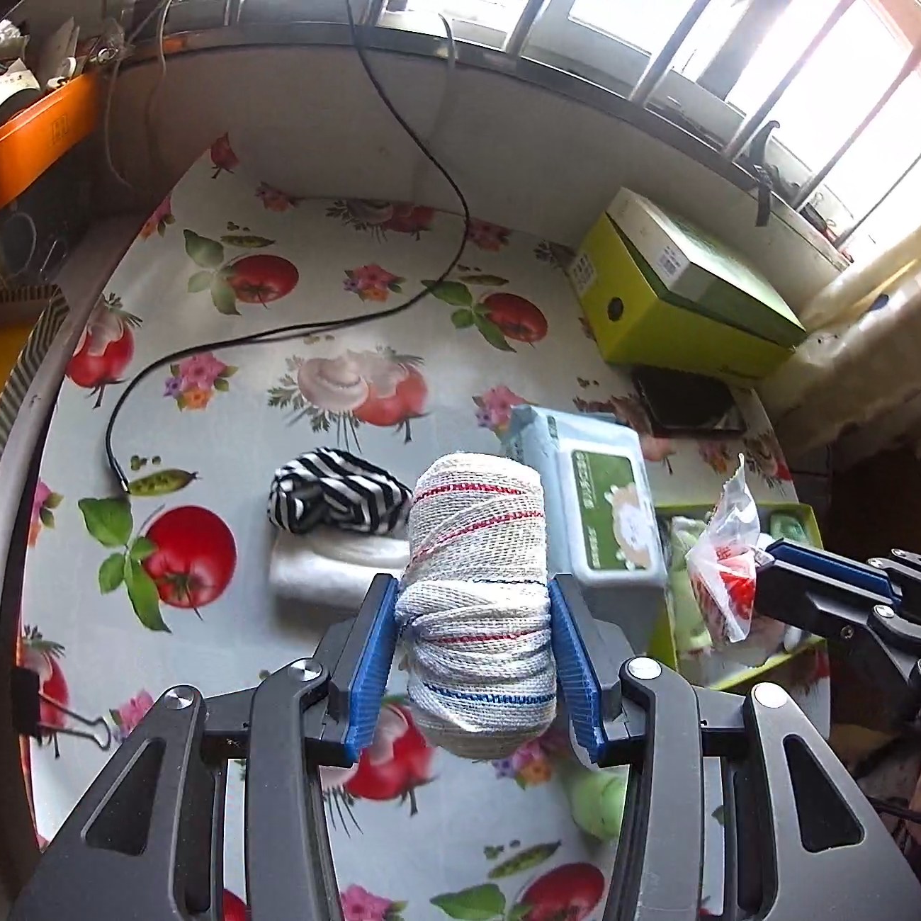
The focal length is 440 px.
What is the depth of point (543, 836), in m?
0.217
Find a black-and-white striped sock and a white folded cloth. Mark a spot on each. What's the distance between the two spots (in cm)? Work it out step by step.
Black-and-white striped sock: at (330, 500), depth ~ 23.6 cm
White folded cloth: at (323, 574), depth ~ 23.4 cm
Difference in the image plane ~ 4.3 cm
Depth difference = 23.6 - 23.4 = 0.2 cm
Straight-line distance = sqrt(difference in the image plane**2 + depth difference**2) = sqrt(4.3**2 + 0.2**2) = 4.3 cm
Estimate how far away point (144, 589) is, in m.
0.211
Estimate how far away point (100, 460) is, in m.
0.226
